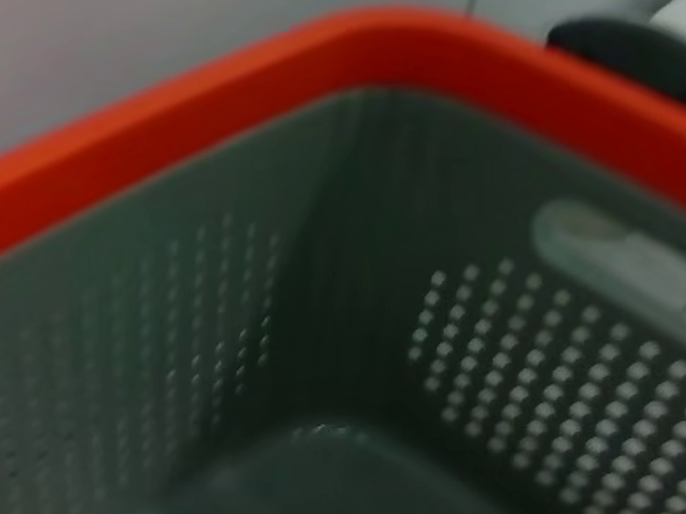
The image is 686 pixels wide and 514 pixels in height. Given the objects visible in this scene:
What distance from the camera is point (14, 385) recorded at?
290 millimetres

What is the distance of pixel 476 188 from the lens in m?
0.34

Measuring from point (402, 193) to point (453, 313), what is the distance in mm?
51

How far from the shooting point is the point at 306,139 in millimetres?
325

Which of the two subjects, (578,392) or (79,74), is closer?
(79,74)

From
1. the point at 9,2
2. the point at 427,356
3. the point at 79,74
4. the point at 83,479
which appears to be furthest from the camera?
the point at 427,356

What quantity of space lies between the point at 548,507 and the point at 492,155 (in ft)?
0.47

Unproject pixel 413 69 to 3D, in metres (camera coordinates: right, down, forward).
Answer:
(0.021, -0.057, 0.323)

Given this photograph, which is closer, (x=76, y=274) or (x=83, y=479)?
(x=76, y=274)

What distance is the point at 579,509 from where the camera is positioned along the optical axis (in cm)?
38.9

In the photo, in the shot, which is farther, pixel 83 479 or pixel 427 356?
pixel 427 356

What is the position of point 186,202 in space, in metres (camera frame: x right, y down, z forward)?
(-0.044, -0.015, 0.301)

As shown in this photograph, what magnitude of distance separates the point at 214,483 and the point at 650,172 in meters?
0.20

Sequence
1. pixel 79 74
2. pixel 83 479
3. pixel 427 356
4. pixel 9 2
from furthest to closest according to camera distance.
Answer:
pixel 427 356 → pixel 83 479 → pixel 79 74 → pixel 9 2

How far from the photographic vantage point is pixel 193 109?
0.922 feet

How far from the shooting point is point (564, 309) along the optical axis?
1.150 ft

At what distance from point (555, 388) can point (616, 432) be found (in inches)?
0.93

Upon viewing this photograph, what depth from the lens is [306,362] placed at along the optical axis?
0.41 meters

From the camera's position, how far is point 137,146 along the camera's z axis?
0.895 feet

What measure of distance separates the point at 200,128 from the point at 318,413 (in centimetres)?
17.5

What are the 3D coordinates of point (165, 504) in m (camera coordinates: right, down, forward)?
(-0.066, 0.092, 0.398)

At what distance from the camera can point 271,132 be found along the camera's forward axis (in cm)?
31.0
